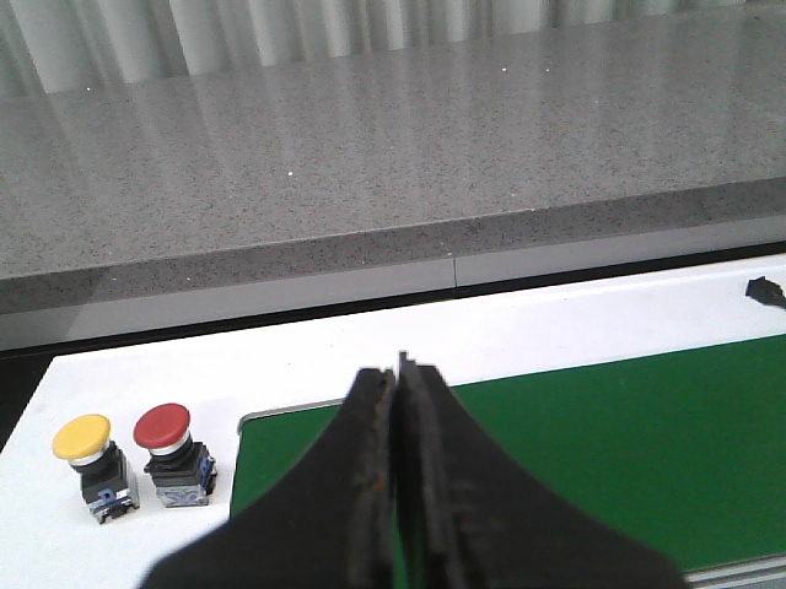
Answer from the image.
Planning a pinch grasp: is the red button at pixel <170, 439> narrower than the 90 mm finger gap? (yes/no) Yes.
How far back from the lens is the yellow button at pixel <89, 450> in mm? Approximately 415 mm.
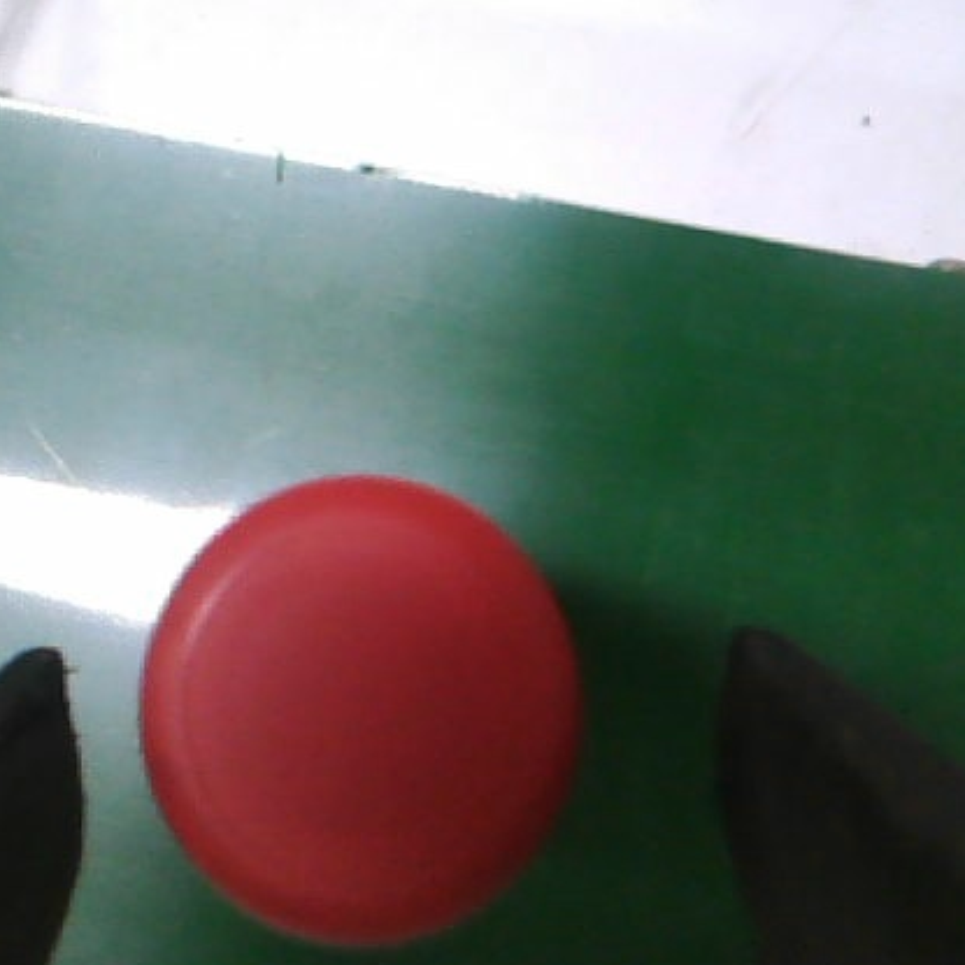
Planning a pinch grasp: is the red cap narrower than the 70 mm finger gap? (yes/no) Yes.
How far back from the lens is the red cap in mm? Approximately 101 mm.
